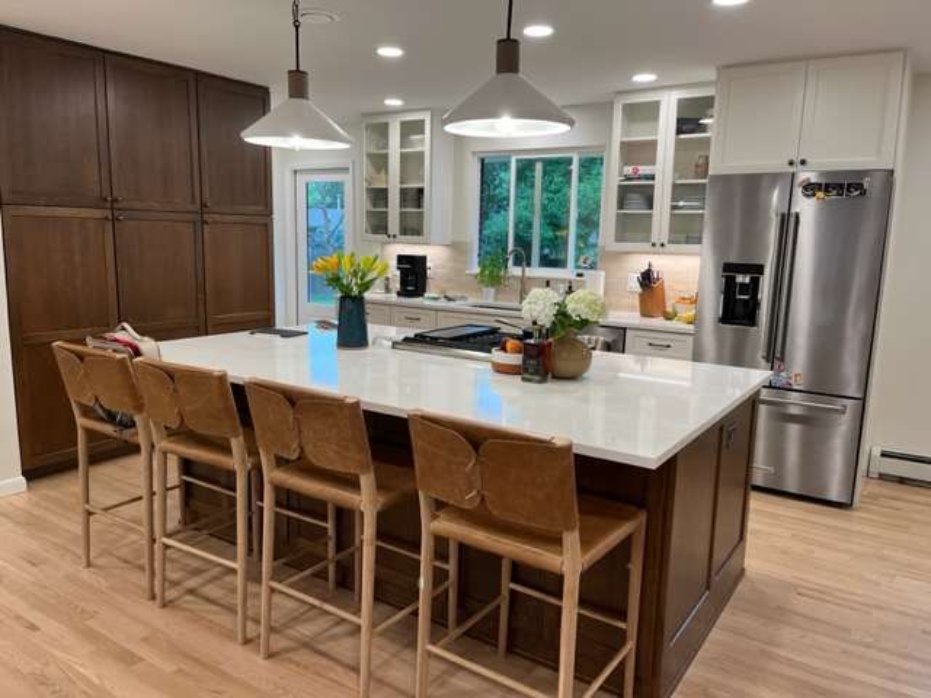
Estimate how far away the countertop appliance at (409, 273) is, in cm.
600.8
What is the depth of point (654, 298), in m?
4.824
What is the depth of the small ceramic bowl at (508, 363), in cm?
270.1
